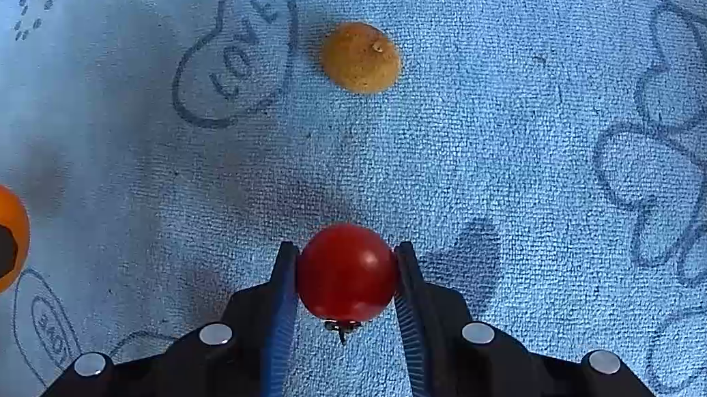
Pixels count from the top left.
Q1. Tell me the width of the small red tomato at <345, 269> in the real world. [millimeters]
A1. About 29 mm

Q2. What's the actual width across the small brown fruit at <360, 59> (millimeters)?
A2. About 28 mm

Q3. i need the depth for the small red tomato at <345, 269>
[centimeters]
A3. About 10.9 cm

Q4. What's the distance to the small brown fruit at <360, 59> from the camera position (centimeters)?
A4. About 14.0 cm

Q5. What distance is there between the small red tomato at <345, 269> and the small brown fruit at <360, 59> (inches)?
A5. About 2.8 in

